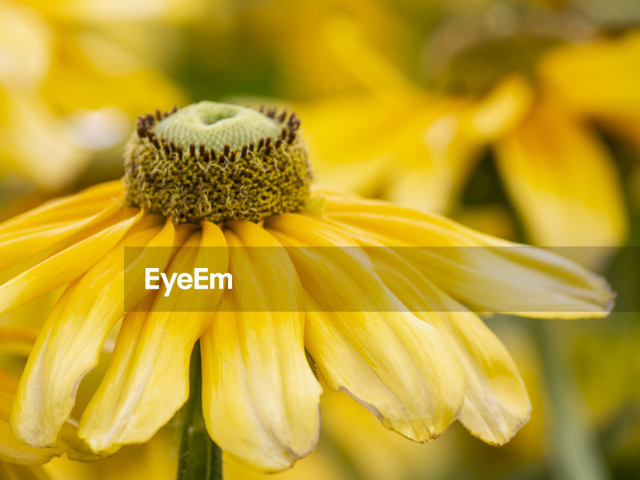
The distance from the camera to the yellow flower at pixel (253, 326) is 15.1 centimetres.
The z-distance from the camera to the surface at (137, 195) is 17.3 centimetres.
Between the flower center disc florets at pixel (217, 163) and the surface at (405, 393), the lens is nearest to the surface at (405, 393).
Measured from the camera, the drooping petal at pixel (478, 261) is 16.9 centimetres away.
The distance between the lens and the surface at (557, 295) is 16.6 centimetres.
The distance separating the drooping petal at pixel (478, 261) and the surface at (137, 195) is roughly 4.1 centimetres.
